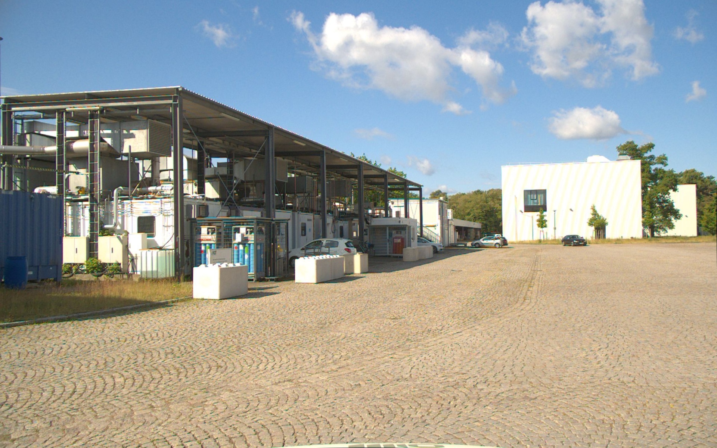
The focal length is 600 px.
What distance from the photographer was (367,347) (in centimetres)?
916

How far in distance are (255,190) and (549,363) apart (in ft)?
103

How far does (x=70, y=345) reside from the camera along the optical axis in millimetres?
9325

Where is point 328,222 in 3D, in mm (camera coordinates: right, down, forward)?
(-2633, 138, 43934)

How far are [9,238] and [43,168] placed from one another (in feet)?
29.9

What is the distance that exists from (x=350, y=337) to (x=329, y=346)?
84 centimetres

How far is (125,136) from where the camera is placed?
24.1 metres

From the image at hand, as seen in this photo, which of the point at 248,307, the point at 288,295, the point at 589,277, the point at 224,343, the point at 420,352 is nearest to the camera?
the point at 420,352

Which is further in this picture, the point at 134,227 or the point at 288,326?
the point at 134,227

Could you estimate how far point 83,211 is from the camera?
79.6 ft

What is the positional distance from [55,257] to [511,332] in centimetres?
1552

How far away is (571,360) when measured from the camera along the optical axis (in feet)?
24.1

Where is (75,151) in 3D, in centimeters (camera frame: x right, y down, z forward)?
(-1159, -263, 2420)

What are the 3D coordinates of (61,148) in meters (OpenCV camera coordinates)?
(-12.13, -2.74, 24.13)

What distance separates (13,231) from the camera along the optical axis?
17.8 meters

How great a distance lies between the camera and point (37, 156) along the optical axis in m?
24.7

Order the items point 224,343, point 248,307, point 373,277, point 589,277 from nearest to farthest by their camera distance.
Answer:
point 224,343 → point 248,307 → point 589,277 → point 373,277

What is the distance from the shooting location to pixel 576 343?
8.42 m

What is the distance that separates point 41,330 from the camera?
10.9 m

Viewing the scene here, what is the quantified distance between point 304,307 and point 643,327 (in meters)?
7.44

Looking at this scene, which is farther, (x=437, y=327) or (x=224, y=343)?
(x=437, y=327)

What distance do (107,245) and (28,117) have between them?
258 inches
